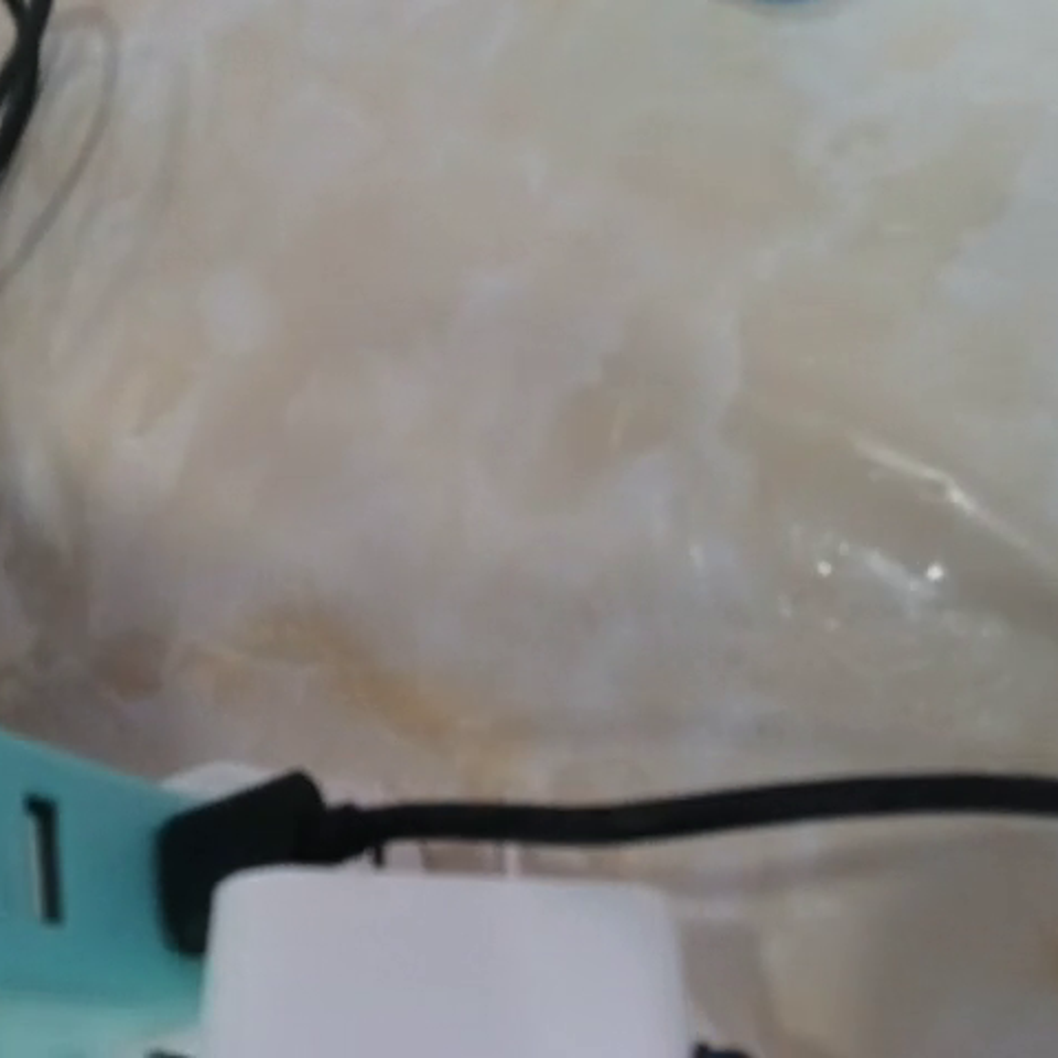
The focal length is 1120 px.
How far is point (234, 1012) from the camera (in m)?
0.084
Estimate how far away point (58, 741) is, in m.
0.180
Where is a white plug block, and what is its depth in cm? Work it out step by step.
Location: (333, 964)
Edge pixels: (208, 964), (679, 964)
Span in pixels = 679 - 208 = 471 px
Real span: about 3.9 cm
Depth = focal length * real span / span in pixels = 1120 * 3.9 / 471 = 9.3 cm
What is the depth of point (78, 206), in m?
0.202
